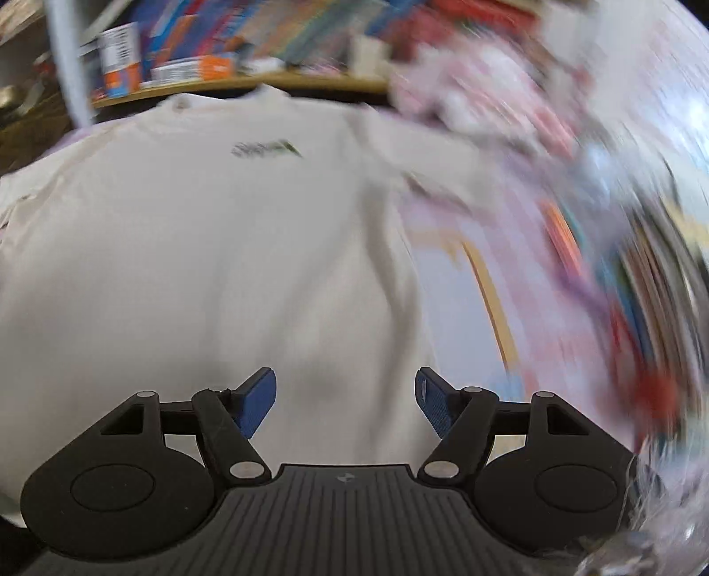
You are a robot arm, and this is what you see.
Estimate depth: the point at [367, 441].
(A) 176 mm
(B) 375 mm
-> A
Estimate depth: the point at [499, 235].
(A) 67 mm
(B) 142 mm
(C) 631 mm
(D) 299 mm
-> D
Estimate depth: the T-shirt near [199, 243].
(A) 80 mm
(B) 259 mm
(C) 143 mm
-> B
